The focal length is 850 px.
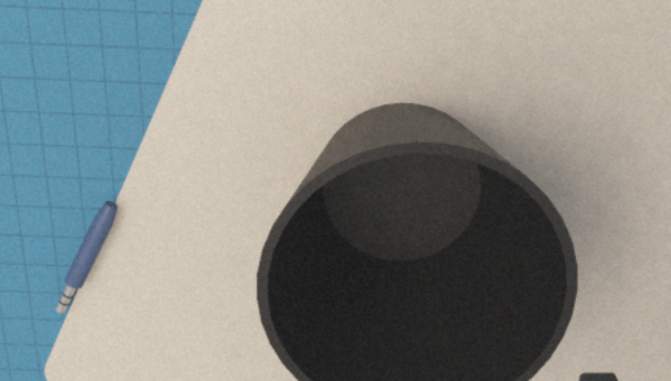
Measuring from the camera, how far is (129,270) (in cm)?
31.6

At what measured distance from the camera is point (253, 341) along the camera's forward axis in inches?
12.86

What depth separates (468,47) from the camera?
0.925ft

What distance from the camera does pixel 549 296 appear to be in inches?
9.44

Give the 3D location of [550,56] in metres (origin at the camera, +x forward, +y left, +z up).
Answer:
(0.283, -0.071, 0.044)

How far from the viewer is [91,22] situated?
28.1 cm

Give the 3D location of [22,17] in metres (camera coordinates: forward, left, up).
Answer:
(0.281, 0.101, 0.056)

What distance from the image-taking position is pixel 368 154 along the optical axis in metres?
0.215

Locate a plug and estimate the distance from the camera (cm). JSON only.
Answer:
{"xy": [87, 252], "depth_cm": 30.5}

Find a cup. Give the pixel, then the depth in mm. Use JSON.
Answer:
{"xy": [414, 272], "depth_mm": 301}

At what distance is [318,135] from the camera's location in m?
0.294

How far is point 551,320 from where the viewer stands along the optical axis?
9.30 inches
